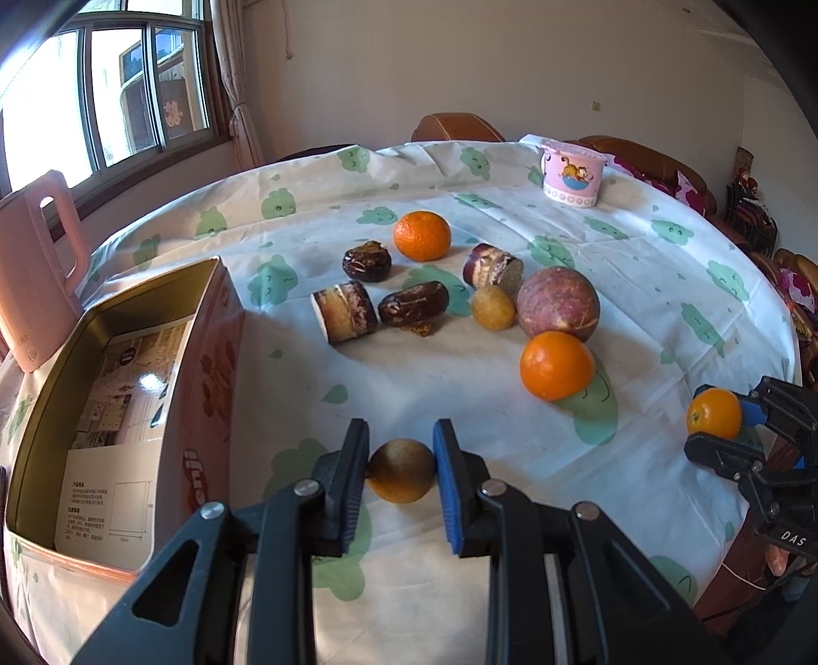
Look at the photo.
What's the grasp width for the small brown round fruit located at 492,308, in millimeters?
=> 25 millimeters
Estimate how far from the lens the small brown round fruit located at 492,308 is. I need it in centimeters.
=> 17.1 centimeters
